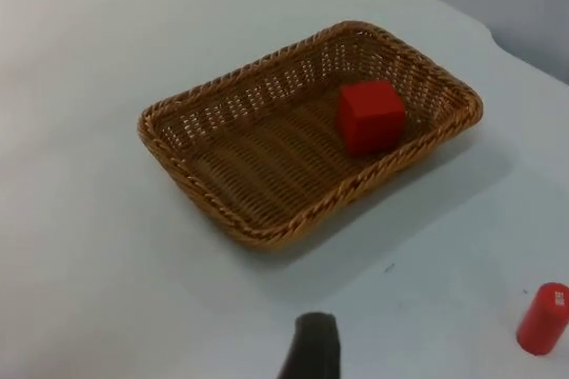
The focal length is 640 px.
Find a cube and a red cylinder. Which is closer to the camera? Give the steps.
Cube: at (370, 116), depth: about 60.2 cm
Red cylinder: at (548, 317), depth: about 47.0 cm
Comparison: 47.0 < 60.2
Answer: red cylinder
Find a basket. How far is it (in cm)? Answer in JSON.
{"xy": [214, 160], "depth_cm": 63.0}
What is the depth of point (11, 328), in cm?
50.4
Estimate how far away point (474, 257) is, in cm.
57.3
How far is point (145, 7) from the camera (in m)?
0.844
